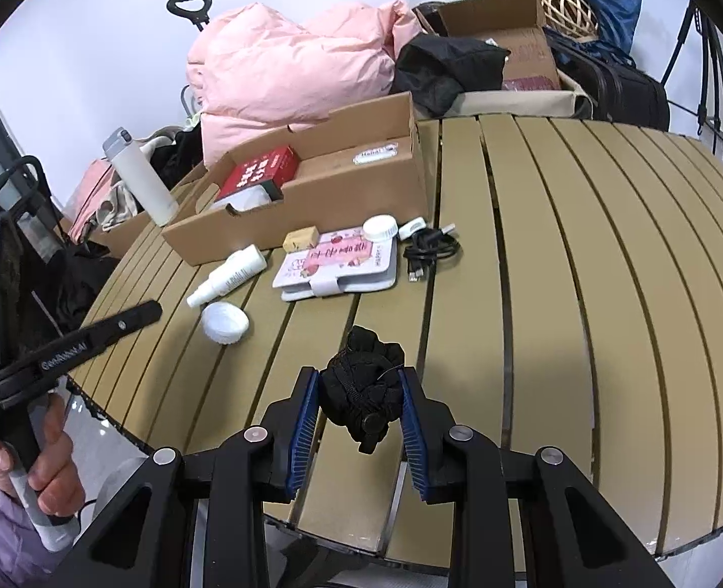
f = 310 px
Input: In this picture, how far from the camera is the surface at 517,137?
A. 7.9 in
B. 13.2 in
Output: B. 13.2 in
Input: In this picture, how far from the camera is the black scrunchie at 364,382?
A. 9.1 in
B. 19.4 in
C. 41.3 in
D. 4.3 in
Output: D. 4.3 in
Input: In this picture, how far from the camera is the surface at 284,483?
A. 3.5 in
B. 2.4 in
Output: B. 2.4 in
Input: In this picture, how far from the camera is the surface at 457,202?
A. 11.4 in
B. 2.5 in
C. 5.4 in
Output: A. 11.4 in
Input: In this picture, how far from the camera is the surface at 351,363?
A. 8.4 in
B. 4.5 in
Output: B. 4.5 in
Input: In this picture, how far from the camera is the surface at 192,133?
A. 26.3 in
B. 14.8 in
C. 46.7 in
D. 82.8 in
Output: A. 26.3 in
